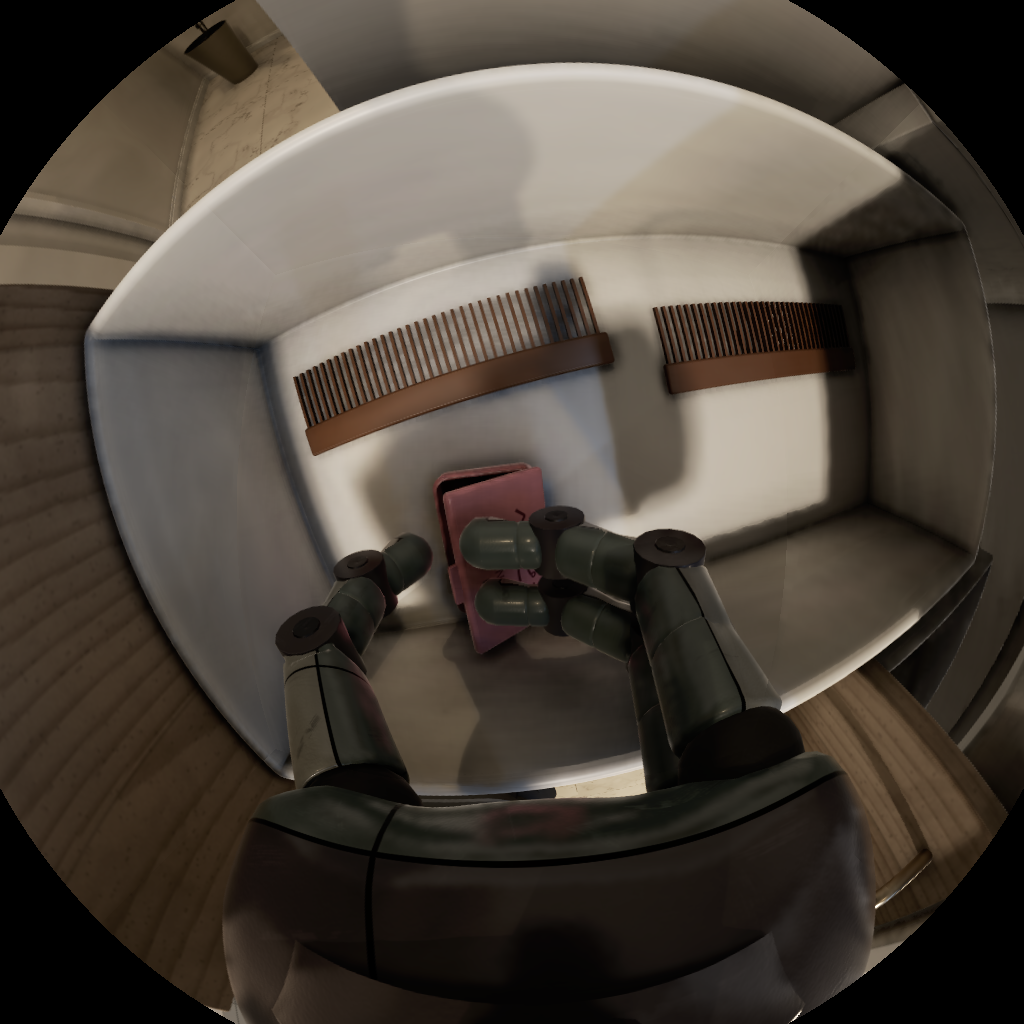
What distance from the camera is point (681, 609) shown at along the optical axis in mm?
56

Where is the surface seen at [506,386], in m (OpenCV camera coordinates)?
(-0.002, -0.054, 0.144)

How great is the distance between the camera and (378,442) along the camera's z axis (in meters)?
0.155

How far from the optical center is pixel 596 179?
2.94 inches

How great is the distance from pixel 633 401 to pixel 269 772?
0.231 m

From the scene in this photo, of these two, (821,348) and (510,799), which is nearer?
(821,348)

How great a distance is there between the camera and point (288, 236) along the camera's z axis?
0.213 feet

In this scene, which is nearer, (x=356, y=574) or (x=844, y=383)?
(x=356, y=574)

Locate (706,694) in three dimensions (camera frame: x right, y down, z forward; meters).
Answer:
(0.027, 0.025, 0.039)

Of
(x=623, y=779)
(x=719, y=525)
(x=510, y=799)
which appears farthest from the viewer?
(x=623, y=779)

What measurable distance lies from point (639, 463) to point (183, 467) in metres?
0.195

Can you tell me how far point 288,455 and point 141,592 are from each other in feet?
0.346

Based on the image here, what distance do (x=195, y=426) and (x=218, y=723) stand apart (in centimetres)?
11.5

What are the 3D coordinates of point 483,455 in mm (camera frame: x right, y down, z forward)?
(-13, -26, 157)

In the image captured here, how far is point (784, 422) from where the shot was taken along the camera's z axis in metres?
0.149

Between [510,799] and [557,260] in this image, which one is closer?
[557,260]

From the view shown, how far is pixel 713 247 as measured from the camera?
0.121 meters

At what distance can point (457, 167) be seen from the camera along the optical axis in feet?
0.199

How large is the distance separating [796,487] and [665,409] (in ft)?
0.338

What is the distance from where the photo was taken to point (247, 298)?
87 millimetres

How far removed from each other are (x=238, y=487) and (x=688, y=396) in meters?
0.210

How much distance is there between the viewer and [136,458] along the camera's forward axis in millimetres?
67

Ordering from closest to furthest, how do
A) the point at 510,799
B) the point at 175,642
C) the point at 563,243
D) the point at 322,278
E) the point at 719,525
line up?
the point at 175,642
the point at 322,278
the point at 563,243
the point at 719,525
the point at 510,799
